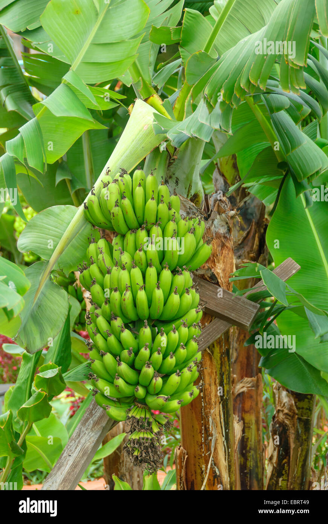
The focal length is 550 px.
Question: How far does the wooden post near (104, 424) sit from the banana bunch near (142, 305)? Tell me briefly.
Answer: I'd say 1.3 ft.

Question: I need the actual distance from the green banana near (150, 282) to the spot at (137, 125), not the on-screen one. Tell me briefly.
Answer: Roughly 1.7 ft in a straight line.

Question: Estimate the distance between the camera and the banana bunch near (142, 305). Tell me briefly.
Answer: About 5.1 ft.

